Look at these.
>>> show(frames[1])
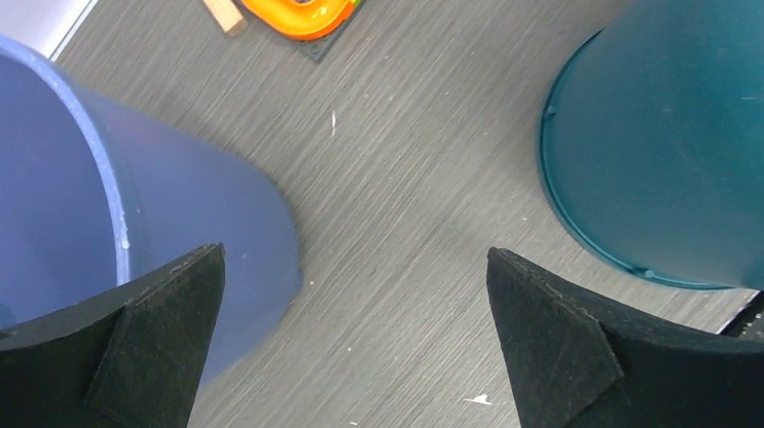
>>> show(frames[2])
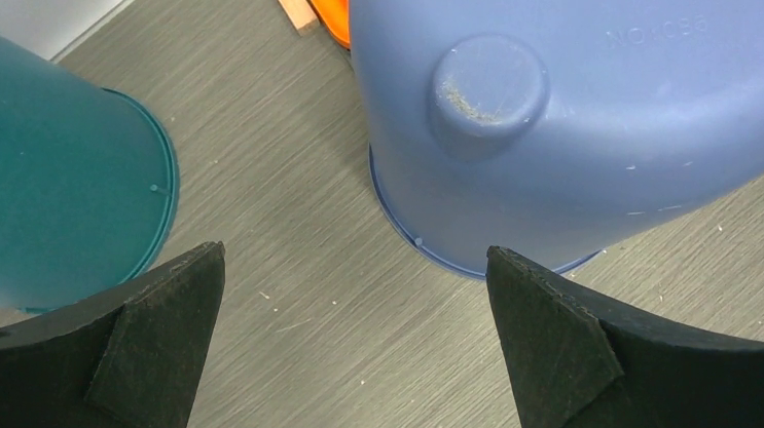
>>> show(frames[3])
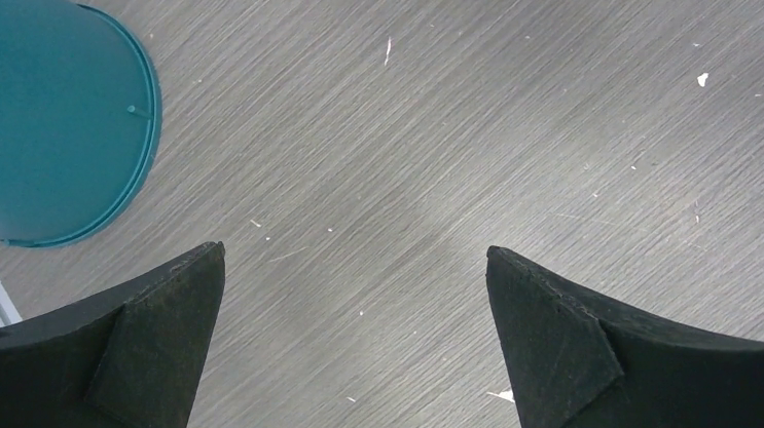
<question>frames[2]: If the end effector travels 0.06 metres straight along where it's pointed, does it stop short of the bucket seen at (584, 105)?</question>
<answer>no</answer>
